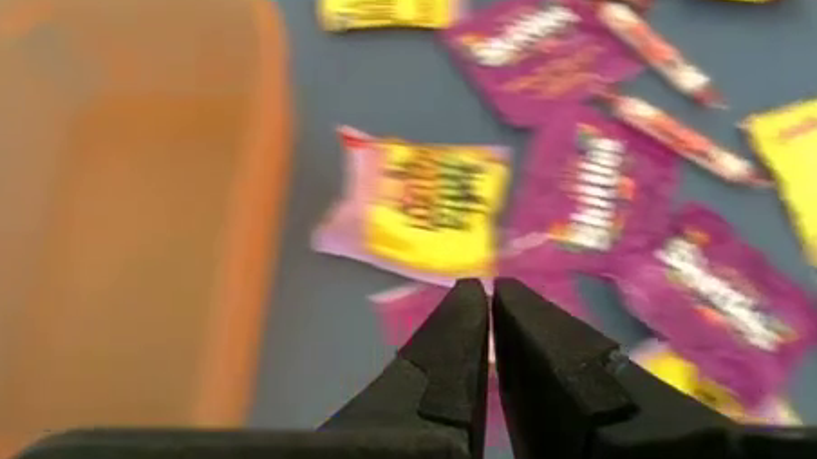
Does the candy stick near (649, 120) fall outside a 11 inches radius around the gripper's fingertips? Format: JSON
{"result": false}

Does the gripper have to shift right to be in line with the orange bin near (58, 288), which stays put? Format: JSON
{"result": false}

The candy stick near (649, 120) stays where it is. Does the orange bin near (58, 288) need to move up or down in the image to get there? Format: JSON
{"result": "up"}

